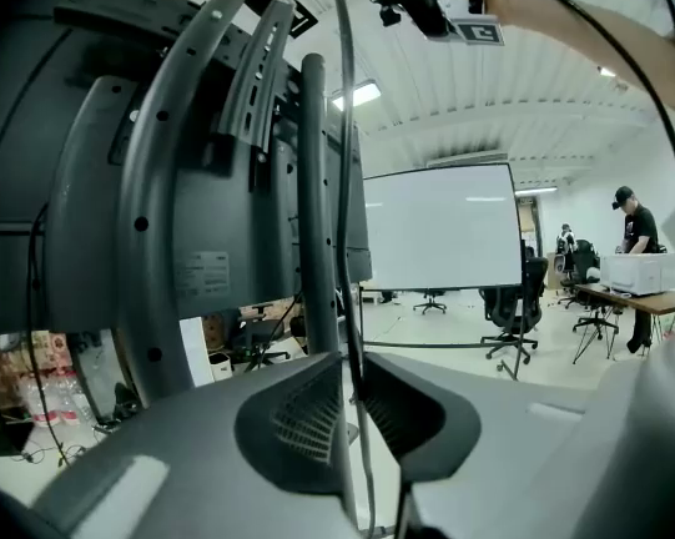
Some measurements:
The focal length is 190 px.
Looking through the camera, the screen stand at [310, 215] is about 26 centimetres away.
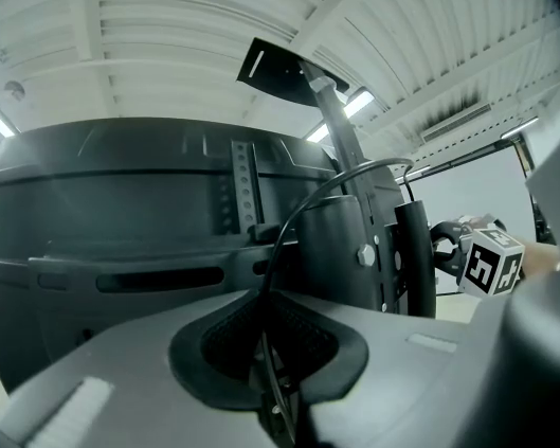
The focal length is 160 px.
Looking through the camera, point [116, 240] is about 12 centimetres away.
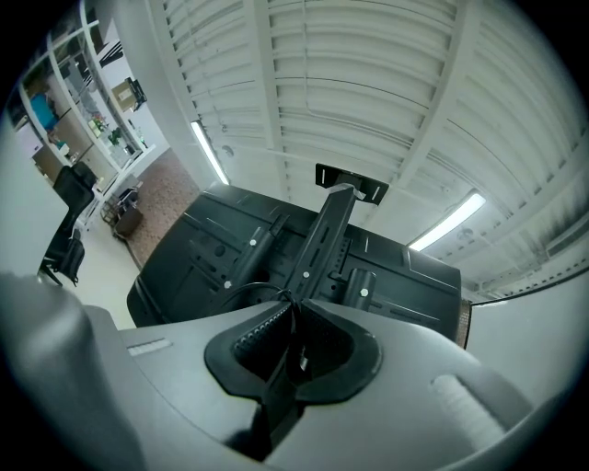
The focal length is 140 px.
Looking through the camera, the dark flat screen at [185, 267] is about 39 centimetres away.
